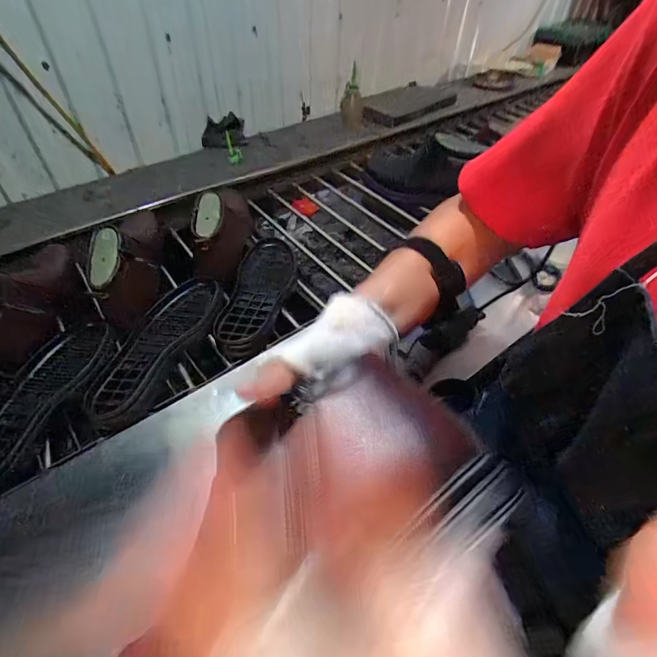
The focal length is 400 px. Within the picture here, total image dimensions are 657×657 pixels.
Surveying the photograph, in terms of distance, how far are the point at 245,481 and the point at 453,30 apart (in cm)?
160.5

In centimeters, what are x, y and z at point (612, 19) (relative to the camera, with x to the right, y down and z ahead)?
(108.3, -117.9, 150.7)

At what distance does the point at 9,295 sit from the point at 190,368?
0.28m

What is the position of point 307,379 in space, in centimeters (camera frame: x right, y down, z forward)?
(-1.3, 3.1, 24.6)

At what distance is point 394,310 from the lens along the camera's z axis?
1.127 feet

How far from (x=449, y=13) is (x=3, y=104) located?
1260 mm

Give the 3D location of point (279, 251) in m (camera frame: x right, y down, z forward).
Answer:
(-0.098, -0.153, 0.782)

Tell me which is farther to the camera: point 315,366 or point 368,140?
point 368,140

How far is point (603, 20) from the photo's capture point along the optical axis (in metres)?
1.49

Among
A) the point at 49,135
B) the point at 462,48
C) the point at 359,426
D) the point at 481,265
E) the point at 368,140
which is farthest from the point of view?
the point at 462,48

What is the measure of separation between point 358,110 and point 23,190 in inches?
35.97

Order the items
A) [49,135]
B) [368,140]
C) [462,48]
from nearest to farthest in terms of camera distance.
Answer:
[49,135] < [368,140] < [462,48]

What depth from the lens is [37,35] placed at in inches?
31.64

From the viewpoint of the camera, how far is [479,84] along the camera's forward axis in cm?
125.0

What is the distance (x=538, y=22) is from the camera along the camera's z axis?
1335 mm

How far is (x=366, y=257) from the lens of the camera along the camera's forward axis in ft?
3.16

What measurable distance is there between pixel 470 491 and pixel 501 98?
4.614 ft

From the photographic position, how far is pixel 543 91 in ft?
4.26

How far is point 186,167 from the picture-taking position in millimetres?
963

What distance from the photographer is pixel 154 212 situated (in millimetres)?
822

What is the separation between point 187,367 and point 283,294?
0.667 ft

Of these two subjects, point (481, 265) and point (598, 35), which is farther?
point (598, 35)
